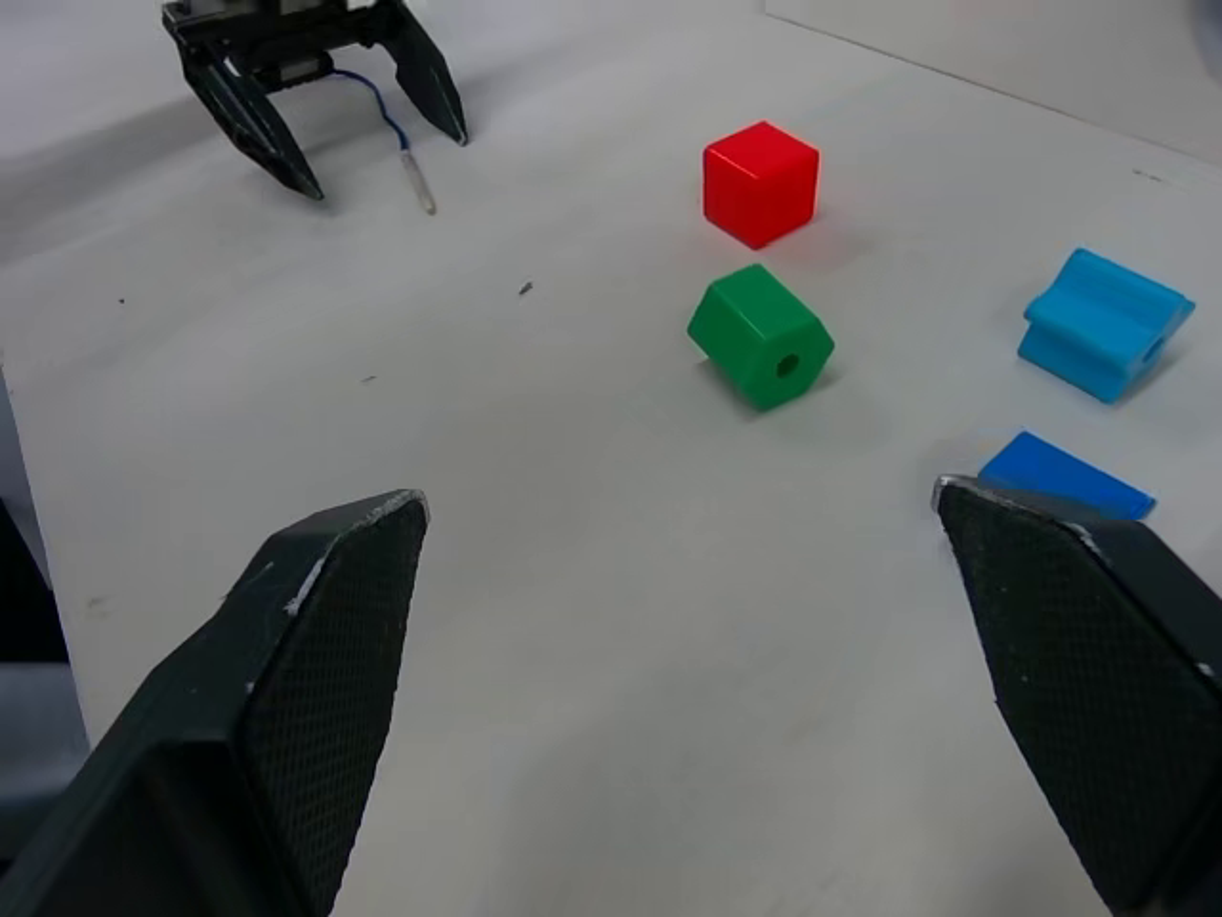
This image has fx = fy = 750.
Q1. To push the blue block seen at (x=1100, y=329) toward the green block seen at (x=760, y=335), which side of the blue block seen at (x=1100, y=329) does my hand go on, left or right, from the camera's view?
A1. right

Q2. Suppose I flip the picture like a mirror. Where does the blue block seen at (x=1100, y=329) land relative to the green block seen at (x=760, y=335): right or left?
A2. left

